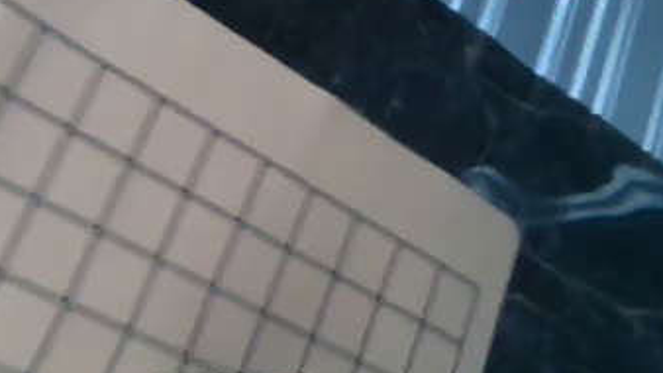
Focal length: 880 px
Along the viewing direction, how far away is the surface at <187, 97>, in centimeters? approx. 29.2 centimeters
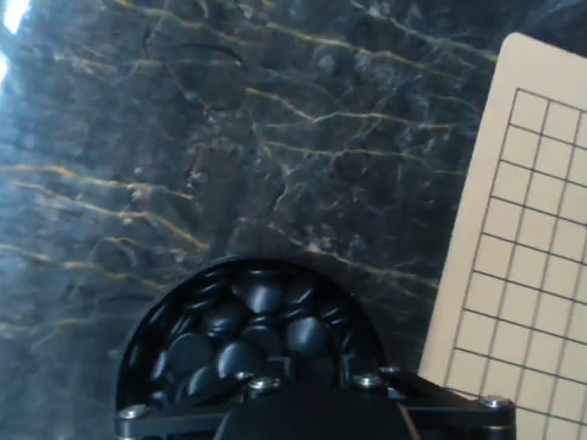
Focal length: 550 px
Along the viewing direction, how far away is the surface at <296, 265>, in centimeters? approx. 27.3 centimeters
